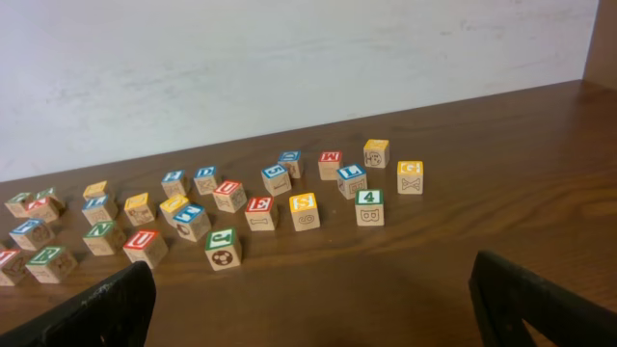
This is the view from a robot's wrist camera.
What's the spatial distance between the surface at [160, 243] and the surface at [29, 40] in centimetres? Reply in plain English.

The distance from the surface at [160, 243] to the surface at [29, 40] is 44.8 cm.

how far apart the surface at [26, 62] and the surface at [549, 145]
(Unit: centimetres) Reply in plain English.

Measured in 3D, the distance from the surface at [26, 62] to the surface at [549, 145] is 83.9 cm.

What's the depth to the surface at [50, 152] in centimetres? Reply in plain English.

Relative to the camera, the surface at [50, 152] sits at a depth of 62.3 cm.

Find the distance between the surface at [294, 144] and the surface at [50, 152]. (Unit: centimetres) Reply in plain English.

A string stretched from the surface at [294, 144] to the surface at [50, 152] would measure 49.6 cm.

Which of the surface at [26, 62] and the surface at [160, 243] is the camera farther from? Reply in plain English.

Between the surface at [26, 62] and the surface at [160, 243], the object deeper in the scene is the surface at [26, 62].

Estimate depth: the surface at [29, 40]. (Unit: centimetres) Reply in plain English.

The depth of the surface at [29, 40] is 51.8 cm.

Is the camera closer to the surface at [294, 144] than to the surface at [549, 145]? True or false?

false

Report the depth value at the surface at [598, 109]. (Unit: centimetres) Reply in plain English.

Relative to the camera, the surface at [598, 109] sits at a depth of 49.0 cm.

